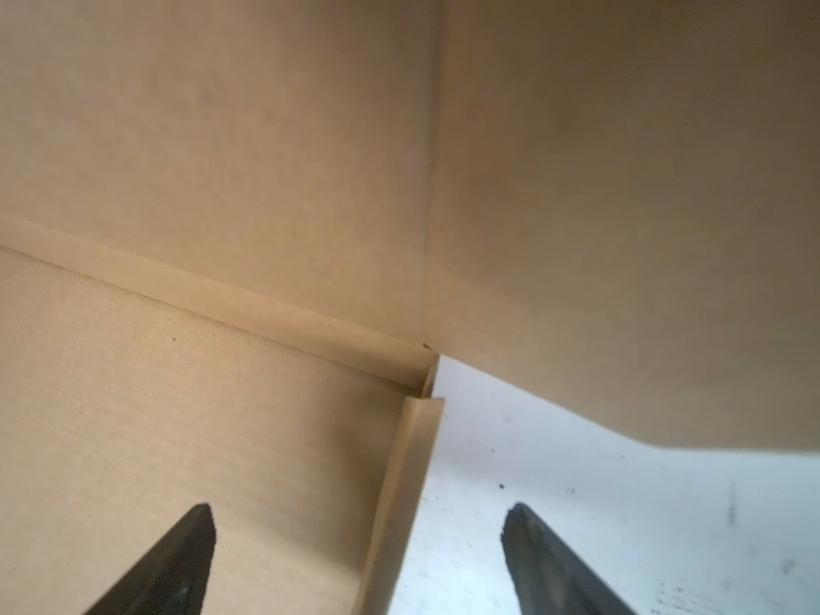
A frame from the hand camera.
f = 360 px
Sideways move to line up with the cardboard at x=93, y=409, please. Report lengths in cm. Use signs: + is right.
-14.2
The cardboard at x=93, y=409: how far in front of the fingers, along the direction the hand points, in cm?
8.6
